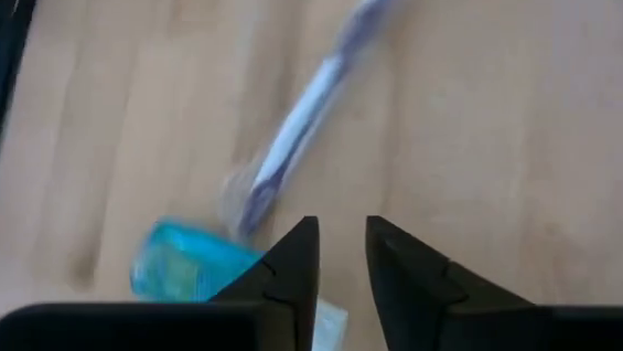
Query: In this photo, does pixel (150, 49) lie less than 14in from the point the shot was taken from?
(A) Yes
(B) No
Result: A
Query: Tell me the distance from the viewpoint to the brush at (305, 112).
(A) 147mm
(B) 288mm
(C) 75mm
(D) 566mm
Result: A
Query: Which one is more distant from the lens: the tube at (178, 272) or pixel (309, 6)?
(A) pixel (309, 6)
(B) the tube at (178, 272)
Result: A
